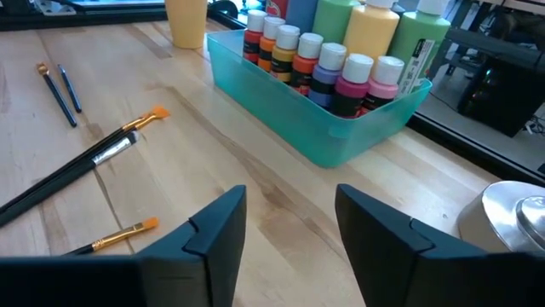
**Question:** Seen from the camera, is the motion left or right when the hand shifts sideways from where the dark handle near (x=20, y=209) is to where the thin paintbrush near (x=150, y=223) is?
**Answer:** right

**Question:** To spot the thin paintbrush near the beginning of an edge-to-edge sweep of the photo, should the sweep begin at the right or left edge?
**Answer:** left

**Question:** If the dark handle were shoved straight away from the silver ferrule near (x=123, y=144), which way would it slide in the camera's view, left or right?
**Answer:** left

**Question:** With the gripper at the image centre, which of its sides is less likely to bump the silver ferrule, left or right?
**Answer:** right

